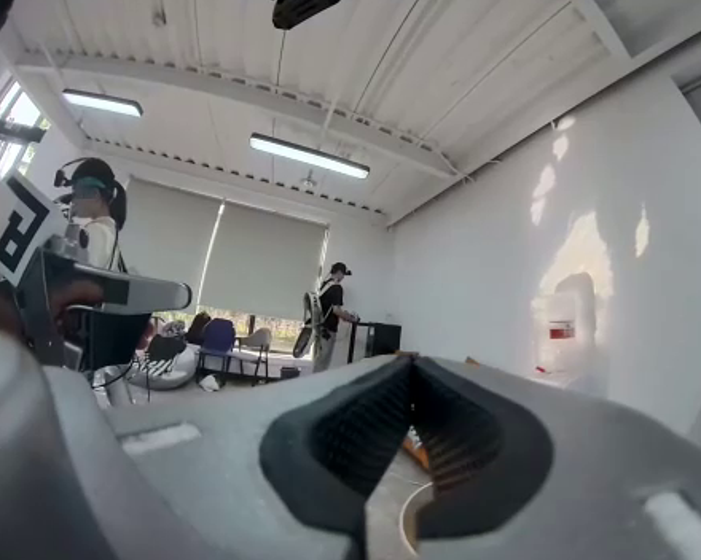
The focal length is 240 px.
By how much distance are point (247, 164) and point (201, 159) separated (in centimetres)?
82.0

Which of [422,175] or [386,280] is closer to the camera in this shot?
[422,175]

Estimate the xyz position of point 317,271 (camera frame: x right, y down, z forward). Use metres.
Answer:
(-0.565, -0.145, 4.213)

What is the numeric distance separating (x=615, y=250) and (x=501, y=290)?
1002 millimetres

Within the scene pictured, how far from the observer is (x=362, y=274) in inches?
164.80

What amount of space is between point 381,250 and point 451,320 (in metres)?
2.185

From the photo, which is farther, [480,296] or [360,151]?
[360,151]

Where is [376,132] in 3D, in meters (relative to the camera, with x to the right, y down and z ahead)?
(0.215, -1.480, 2.123)

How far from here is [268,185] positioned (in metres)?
3.788

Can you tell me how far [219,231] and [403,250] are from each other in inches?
121.10

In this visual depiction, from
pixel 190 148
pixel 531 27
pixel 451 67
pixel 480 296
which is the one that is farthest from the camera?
pixel 190 148

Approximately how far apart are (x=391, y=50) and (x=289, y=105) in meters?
1.074

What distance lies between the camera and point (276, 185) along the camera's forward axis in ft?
12.500

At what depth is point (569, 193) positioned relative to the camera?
1.199 metres

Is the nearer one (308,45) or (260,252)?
(308,45)

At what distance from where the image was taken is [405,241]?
3.813m

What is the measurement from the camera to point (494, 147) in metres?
1.774

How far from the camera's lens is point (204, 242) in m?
3.757

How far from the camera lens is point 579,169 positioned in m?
1.100

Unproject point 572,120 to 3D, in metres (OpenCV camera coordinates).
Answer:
(1.715, -1.228, 1.088)

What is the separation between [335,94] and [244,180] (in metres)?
2.630

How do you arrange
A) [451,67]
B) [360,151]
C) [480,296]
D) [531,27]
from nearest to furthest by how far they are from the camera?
1. [531,27]
2. [451,67]
3. [480,296]
4. [360,151]

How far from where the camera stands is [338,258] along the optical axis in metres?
4.137
